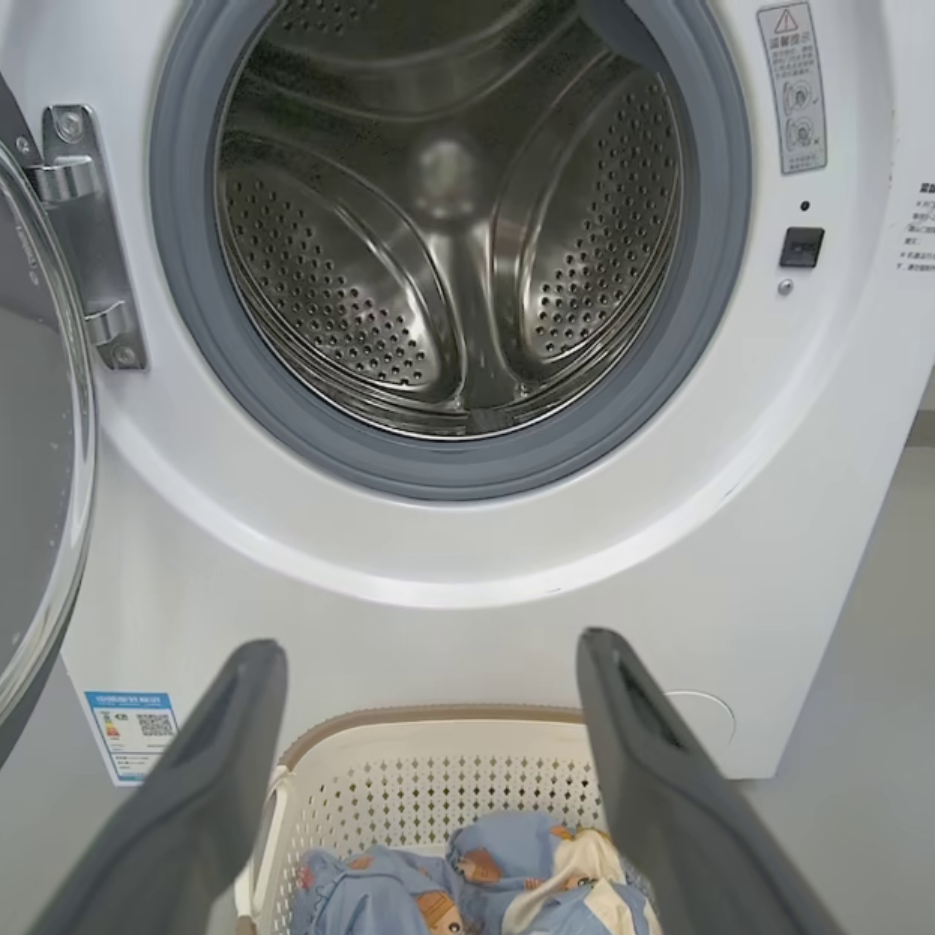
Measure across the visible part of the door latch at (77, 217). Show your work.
Real span ≈ 13.4 cm
Opposite edges: (54, 107), (110, 367)
Span in the image = √((110 - 54)² + (367 - 107)²) = 266 px
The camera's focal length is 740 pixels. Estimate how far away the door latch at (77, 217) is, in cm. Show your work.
Depth = focal length × real span / span in the image = 740 × 13.4 / 266 = 37.3 cm
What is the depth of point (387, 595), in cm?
51.6
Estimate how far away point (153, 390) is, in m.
0.441
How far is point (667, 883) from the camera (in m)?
0.075
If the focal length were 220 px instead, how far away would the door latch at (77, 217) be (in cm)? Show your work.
Depth = focal length × real span / span in the image = 220 × 13.4 / 266 = 11.1 cm
